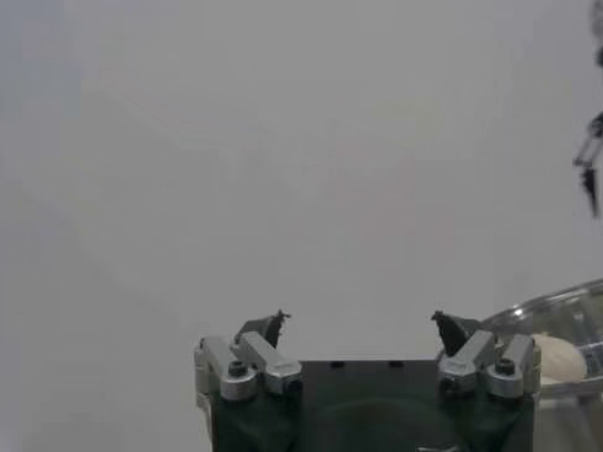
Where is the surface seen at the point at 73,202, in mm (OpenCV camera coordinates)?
(-367, -38, 686)

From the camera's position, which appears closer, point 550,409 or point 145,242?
point 550,409

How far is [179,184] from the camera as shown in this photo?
2.287 feet

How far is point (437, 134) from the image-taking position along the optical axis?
73.7cm

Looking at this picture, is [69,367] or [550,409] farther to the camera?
[69,367]

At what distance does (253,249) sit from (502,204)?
1.531 ft

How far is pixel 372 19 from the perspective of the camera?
0.749 metres

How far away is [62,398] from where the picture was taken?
0.661m

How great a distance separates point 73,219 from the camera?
0.684 metres

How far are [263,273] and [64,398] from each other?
0.364 m

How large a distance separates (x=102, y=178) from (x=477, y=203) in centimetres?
65.2

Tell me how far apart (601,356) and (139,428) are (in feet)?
2.198

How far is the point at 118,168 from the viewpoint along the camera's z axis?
69.4 cm

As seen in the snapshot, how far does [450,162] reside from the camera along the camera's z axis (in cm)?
73.3

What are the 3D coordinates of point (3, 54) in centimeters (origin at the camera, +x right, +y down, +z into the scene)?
(-47.8, -27.5, 69.8)

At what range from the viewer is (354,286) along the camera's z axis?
698 millimetres

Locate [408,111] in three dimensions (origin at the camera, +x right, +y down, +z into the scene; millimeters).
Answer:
(198, -212, 737)

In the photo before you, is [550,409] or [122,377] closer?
[550,409]

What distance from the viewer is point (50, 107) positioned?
27.37 inches

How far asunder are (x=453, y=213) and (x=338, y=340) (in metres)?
0.310

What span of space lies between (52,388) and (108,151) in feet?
1.265
